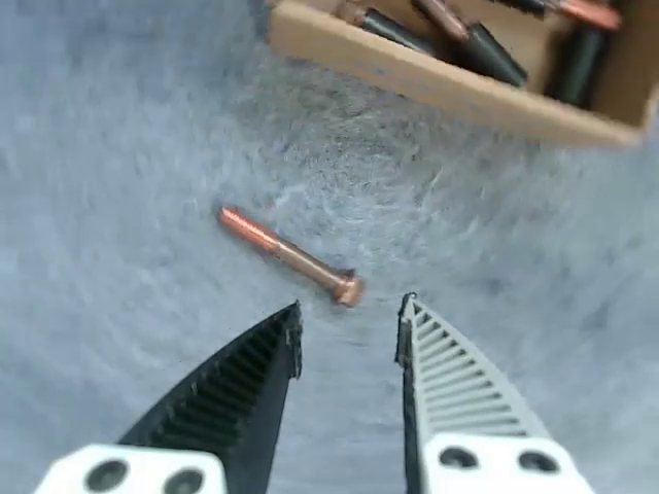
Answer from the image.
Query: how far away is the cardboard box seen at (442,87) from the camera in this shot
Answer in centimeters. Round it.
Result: 19 centimeters
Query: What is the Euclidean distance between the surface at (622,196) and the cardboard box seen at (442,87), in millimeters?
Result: 122 millimeters
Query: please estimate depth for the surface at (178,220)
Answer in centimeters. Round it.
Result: 22 centimeters
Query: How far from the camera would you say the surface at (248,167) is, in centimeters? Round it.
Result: 21 centimeters
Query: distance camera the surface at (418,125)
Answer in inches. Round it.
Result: 9 inches
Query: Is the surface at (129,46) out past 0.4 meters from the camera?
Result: No
